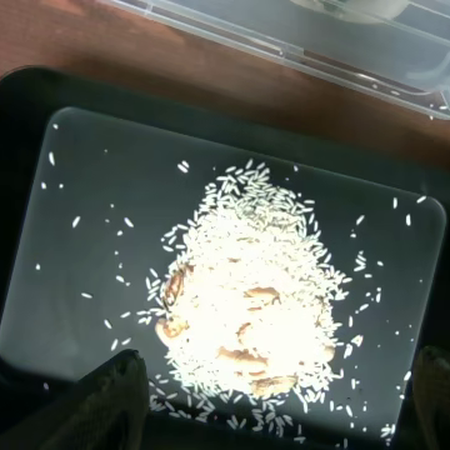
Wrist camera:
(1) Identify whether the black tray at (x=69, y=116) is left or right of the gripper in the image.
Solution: left
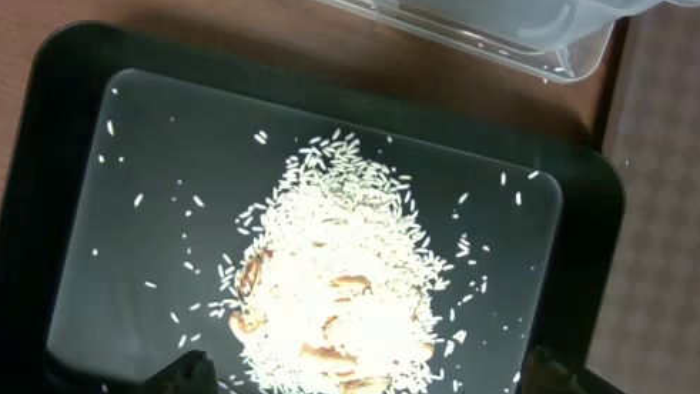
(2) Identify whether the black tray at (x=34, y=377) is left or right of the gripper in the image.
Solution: left
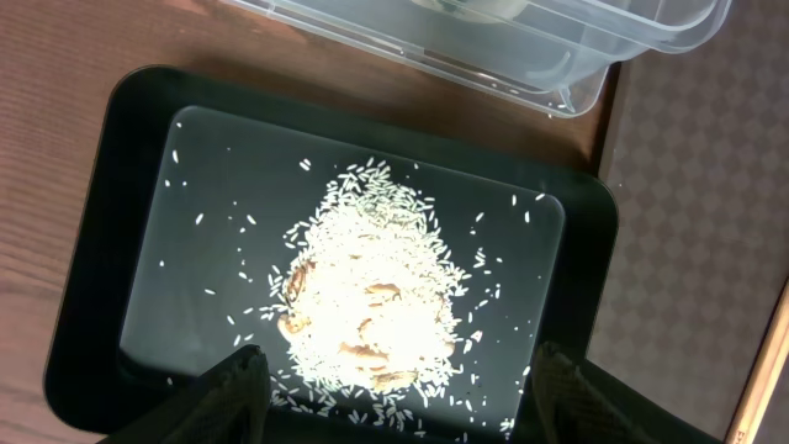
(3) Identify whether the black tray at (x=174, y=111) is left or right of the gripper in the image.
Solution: left
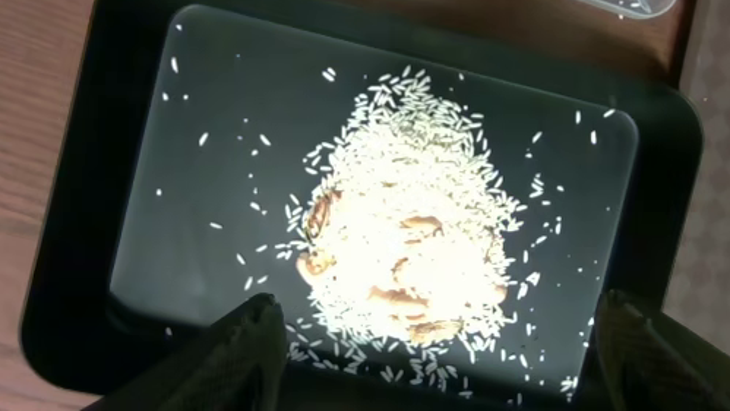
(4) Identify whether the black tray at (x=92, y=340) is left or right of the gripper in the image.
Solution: left
